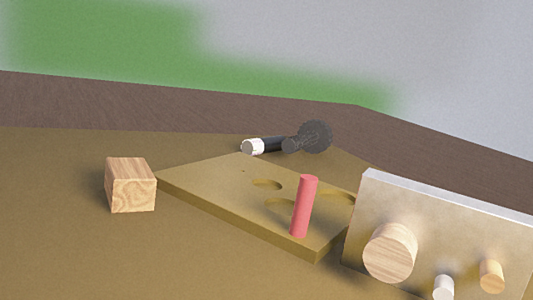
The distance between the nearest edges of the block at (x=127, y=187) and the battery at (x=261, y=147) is 6.4 in.
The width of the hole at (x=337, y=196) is 1.5 in.
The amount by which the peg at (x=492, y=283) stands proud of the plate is 0.7 in.
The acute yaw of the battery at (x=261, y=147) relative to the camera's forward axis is 36°.
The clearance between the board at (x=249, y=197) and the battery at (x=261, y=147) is 0.7 in.
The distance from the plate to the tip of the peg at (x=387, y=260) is 1.0 in.
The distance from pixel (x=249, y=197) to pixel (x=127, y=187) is 3.9 in.
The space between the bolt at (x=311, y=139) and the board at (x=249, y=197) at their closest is 1.5 in.
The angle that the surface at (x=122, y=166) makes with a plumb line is 90°.
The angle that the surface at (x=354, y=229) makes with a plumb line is 0°.
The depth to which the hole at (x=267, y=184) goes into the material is 0.2 in.
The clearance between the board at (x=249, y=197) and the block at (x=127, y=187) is 0.3 in.
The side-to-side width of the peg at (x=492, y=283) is 0.4 in.
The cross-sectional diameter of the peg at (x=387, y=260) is 1.1 in.
